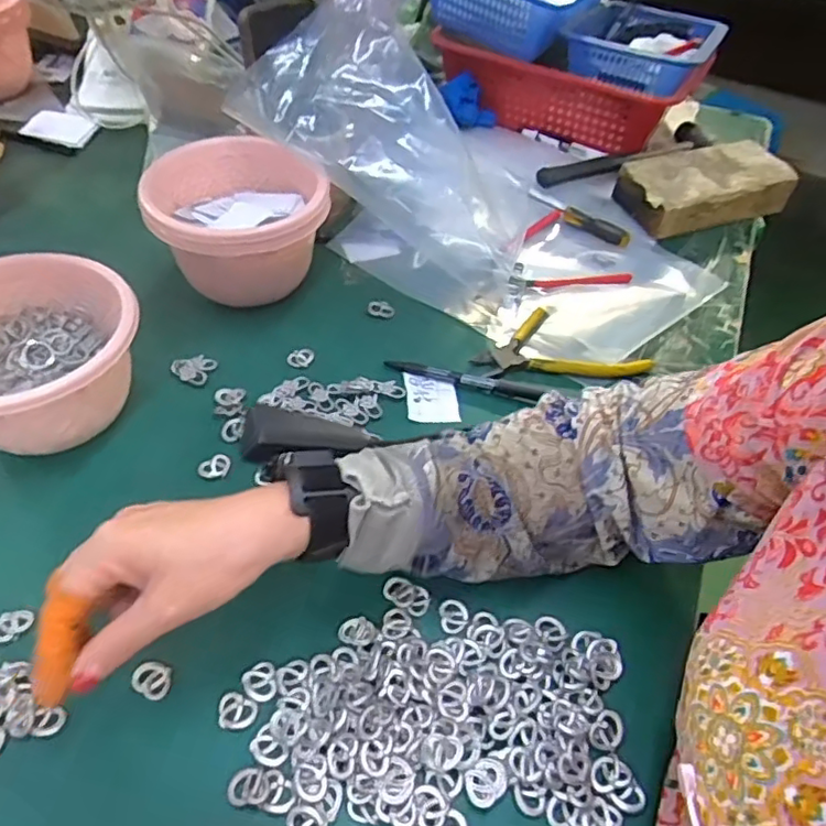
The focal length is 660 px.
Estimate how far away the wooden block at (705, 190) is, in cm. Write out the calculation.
Opposite edges: (620, 205), (794, 169)
Actual span across the line of sight: about 20.1 cm
Span in the image = sqrt((794 - 620)^2 + (205 - 169)^2) = 178 px
Depth = focal length * actual span / span in the image = 660 * 20.1 / 178 = 74.5 cm
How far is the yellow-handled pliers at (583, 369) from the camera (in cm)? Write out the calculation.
Opposite edges: (471, 360), (654, 363)
Actual span across the line of sight: about 16.0 cm
Span in the image = sqrt((654 - 471)^2 + (363 - 360)^2) = 183 px
Depth = focal length * actual span / span in the image = 660 * 16.0 / 183 = 57.7 cm
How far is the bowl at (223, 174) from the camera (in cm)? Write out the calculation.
Opposite edges: (138, 204), (331, 204)
Actual span across the line of sight: about 17.1 cm
Span in the image = 331 - 138 = 193 px
Depth = focal length * actual span / span in the image = 660 * 17.1 / 193 = 58.5 cm
